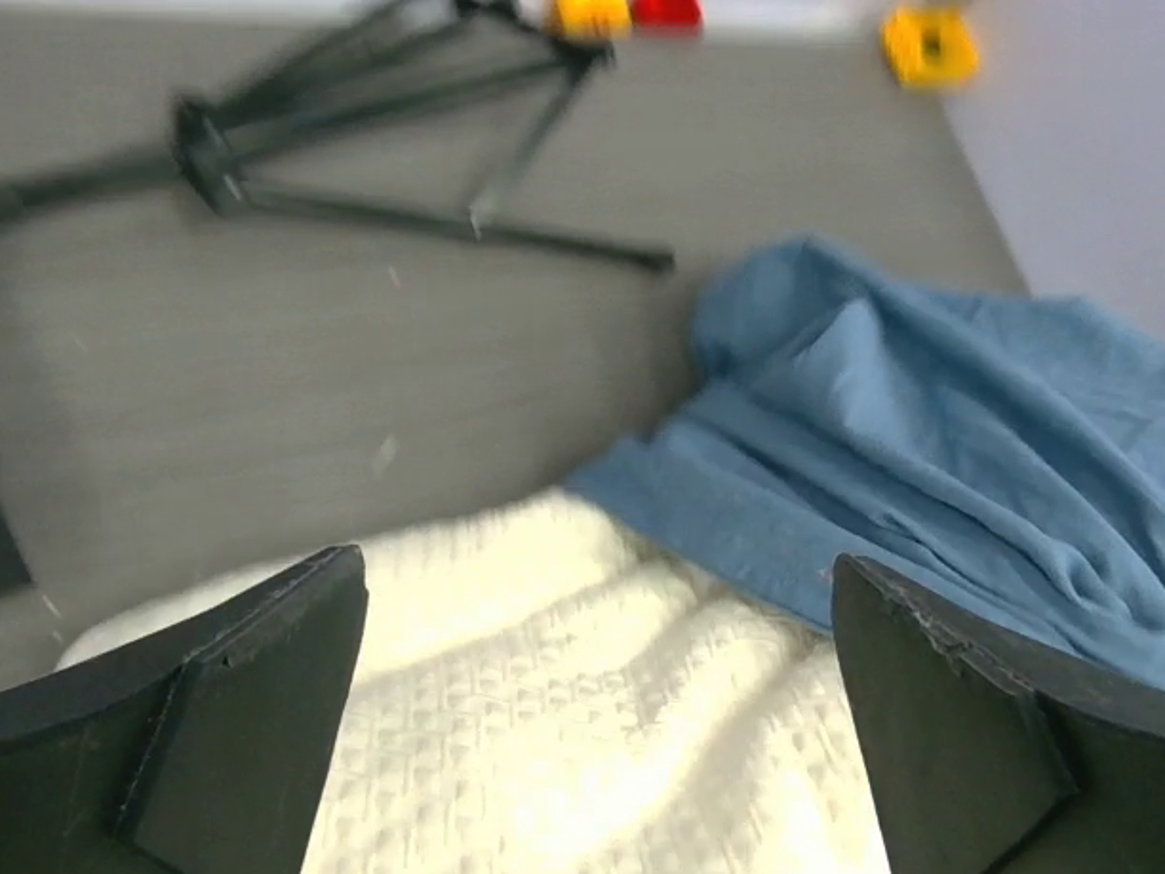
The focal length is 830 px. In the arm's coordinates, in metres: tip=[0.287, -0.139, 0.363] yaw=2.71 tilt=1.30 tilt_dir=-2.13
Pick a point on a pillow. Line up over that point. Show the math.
Pillow: at (564, 743)
Going straight down, the gripper lands at: (392, 696)
Offset right in the image ≈ 0.058 m
Offset up in the image ≈ -0.019 m
Image right, in the arm's axes = (cos(yaw), sin(yaw)) = (cos(2.71), sin(2.71)) = (-0.908, 0.418)
Image up, in the arm's axes = (-sin(yaw), cos(yaw)) = (-0.418, -0.908)
Move = offset right × image right + offset up × image up = 0.058 × (-0.908, 0.418) + (-0.019) × (-0.418, -0.908) = (-0.045, 0.041) m
Goal = tip + move = (0.287, -0.139) + (-0.045, 0.041) = (0.242, -0.098) m
Distance to move = √((-0.045)² + 0.041²) = 0.061 m
Lined up to begin with (within 0.02 m)? 0.061 ≥ 0.02, so no
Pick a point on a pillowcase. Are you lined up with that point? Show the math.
Pillowcase: at (983, 476)
Going straight down, the gripper lands at: (392, 696)
Offset right in the image ≈ 0.228 m
Offset up in the image ≈ 0.092 m
Image right, in the arm's axes = (cos(yaw), sin(yaw)) = (cos(2.71), sin(2.71)) = (-0.908, 0.418)
Image up, in the arm's axes = (-sin(yaw), cos(yaw)) = (-0.418, -0.908)
Move = offset right × image right + offset up × image up = 0.228 × (-0.908, 0.418) + 0.092 × (-0.418, -0.908) = (-0.245, 0.012) m
Goal = tip + move = (0.287, -0.139) + (-0.245, 0.012) = (0.042, -0.127) m
Distance to move = √((-0.245)² + 0.012²) = 0.245 m
Lined up (within 0.02 m)? 0.245 ≥ 0.02, so no
